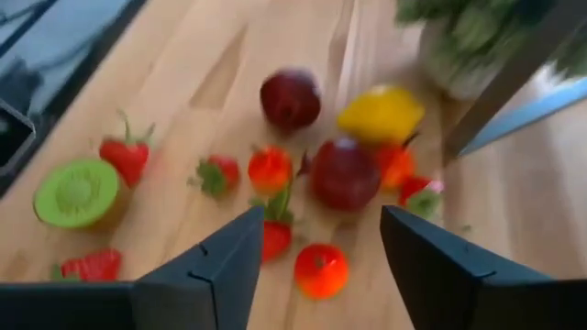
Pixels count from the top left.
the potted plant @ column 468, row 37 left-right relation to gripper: right
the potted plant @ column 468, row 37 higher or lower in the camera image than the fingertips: higher
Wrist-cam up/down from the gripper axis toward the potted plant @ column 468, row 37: up
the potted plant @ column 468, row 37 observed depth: 17 cm
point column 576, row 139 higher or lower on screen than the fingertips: higher
